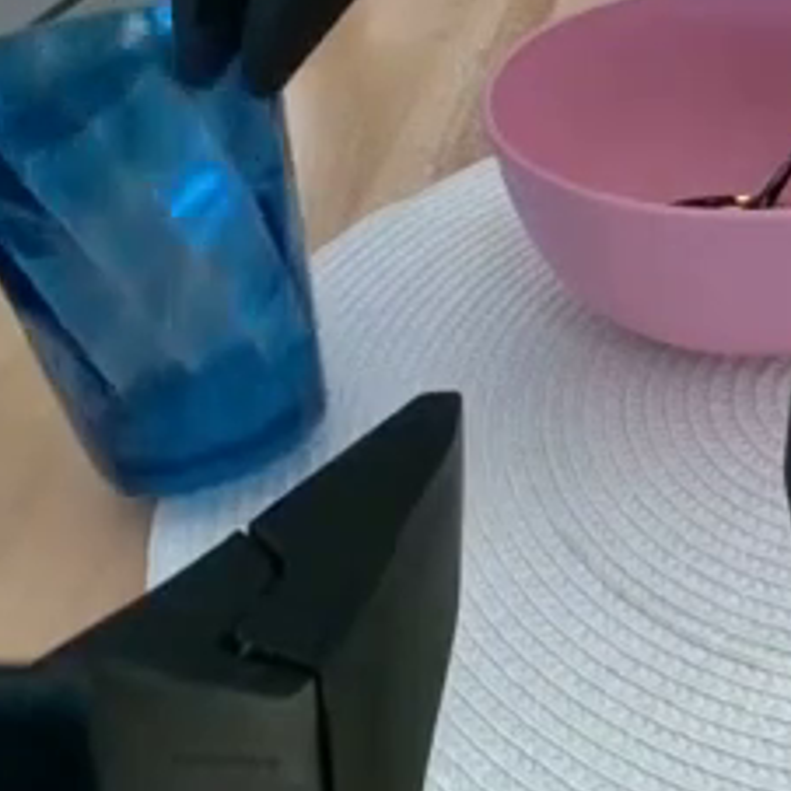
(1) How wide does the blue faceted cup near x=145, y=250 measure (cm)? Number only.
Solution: 7.0
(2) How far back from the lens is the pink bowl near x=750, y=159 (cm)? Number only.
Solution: 38.2
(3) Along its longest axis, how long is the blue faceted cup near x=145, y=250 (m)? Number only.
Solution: 0.121
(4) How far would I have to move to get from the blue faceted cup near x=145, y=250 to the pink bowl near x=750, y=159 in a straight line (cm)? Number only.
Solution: 20.5
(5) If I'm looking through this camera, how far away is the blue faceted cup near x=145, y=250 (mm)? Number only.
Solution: 265
